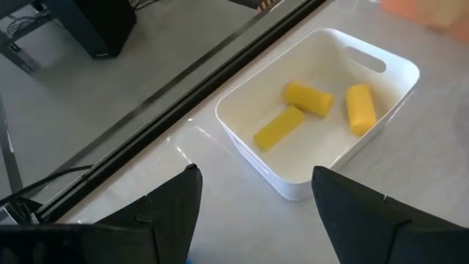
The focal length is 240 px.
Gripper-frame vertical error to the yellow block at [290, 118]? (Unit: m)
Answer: It's 0.036 meters down in the gripper's frame.
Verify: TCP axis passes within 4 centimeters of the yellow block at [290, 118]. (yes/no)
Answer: no
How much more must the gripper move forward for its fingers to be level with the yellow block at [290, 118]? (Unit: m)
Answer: Around 0.219 meters to go.
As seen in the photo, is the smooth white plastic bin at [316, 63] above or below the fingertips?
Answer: In the photo, the smooth white plastic bin at [316, 63] is above the fingertips.
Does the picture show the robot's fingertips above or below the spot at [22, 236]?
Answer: In the picture, the robot's fingertips are above the spot at [22, 236].
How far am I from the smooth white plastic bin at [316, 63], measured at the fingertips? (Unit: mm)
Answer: The gap is 283 millimeters.
